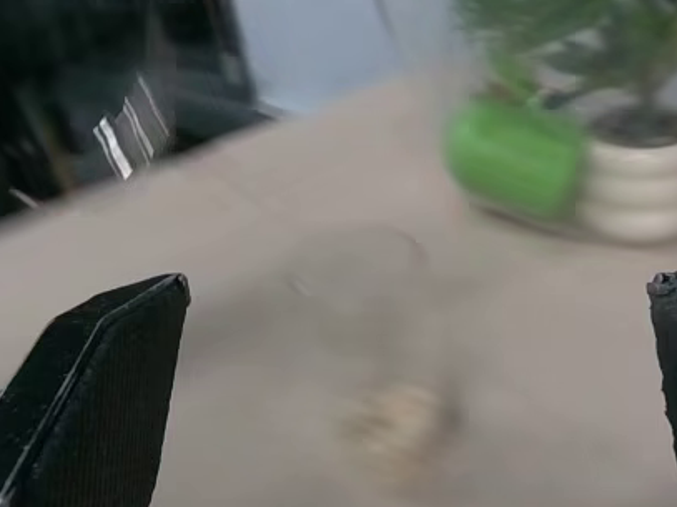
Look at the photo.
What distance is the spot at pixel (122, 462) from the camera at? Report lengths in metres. approximately 0.074 m
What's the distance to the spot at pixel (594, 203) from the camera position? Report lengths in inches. approximately 17.5 in
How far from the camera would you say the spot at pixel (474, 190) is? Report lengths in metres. approximately 0.466 m
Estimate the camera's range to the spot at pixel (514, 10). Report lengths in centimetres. approximately 40.1 cm
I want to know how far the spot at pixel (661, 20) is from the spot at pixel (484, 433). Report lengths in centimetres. approximately 25.1 cm
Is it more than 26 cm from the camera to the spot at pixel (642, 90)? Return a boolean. true
